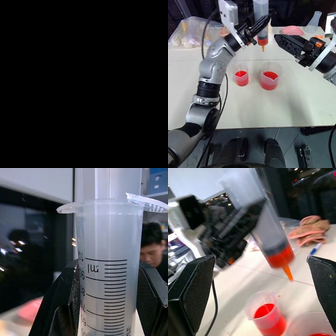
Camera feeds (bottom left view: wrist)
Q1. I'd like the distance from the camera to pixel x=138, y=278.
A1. Around 3.2 in

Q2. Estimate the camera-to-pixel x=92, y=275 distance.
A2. Around 3.0 in

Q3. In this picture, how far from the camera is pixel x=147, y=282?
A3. Around 2.7 in

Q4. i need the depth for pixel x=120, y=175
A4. Around 2.7 in

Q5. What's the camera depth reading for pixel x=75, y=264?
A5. Around 3.5 in

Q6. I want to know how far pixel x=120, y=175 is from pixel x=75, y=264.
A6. Around 2.2 in

